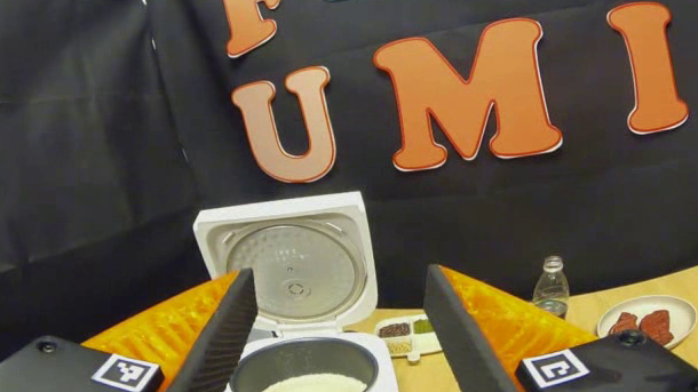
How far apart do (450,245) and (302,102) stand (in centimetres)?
52.7

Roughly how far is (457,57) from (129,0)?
45.10 inches

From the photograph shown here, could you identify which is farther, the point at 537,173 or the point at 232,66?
the point at 232,66

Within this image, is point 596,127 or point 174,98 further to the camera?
point 174,98

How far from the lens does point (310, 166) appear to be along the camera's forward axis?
923mm

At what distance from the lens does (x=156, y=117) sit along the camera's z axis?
3.296 feet

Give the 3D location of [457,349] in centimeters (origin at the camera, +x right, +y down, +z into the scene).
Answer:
(3.7, 6.2, 11.3)

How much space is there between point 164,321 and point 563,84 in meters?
0.749

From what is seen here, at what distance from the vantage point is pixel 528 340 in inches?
3.77

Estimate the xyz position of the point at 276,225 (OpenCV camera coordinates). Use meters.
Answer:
(-0.095, 0.047, 0.480)

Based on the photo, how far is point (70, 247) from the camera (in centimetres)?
65.8

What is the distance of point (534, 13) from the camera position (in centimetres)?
57.6

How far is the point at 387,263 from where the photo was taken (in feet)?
2.962

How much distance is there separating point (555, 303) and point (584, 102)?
1.411 ft

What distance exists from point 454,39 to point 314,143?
0.438m

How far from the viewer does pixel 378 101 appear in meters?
0.782

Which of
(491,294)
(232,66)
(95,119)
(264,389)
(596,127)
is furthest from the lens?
(232,66)

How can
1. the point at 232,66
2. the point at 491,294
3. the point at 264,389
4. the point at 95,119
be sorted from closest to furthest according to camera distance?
the point at 491,294
the point at 264,389
the point at 95,119
the point at 232,66

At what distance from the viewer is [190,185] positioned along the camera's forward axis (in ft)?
3.549

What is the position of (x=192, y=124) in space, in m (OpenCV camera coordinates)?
(-0.501, -0.247, 1.075)

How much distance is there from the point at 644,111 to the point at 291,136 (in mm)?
840

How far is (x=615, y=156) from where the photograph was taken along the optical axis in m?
0.600

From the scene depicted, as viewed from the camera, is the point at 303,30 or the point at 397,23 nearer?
the point at 397,23
